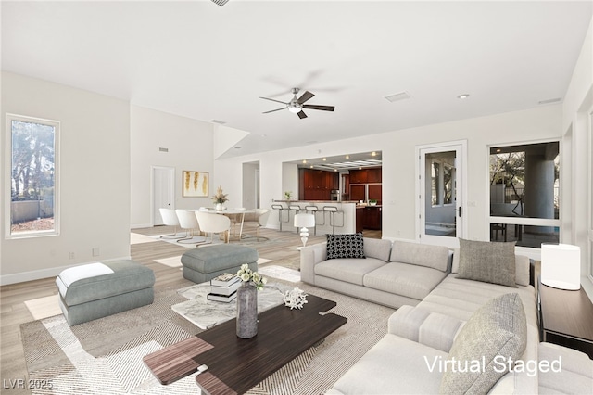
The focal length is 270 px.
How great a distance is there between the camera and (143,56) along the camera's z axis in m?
3.24

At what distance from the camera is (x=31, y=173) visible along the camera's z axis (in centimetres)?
400

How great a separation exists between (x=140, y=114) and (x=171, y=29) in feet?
27.4

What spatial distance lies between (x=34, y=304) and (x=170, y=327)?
184 centimetres

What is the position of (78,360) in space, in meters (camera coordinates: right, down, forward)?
(-1.62, 1.21, 2.03)

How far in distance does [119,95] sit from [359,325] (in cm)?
498

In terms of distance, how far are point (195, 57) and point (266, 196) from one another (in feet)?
23.2

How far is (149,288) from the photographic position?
304 centimetres

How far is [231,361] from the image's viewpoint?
1.53m

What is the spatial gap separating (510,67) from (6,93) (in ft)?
21.9

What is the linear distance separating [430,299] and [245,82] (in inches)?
142

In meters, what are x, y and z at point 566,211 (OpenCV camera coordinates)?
(4.52, 0.24, 4.58)

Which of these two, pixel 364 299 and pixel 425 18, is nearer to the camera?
pixel 425 18

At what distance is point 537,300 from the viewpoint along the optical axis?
2.37m

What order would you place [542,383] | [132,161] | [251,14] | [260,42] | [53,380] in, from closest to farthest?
[542,383]
[53,380]
[251,14]
[260,42]
[132,161]

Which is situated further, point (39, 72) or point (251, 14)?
point (39, 72)

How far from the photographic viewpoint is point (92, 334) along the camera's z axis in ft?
7.88

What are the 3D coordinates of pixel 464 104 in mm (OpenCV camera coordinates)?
(2961, -1639, 4816)

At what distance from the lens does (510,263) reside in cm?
254

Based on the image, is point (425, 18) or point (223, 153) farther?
point (223, 153)

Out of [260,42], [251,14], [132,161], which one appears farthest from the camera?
[132,161]

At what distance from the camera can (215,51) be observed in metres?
3.15

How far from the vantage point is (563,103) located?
4637 millimetres
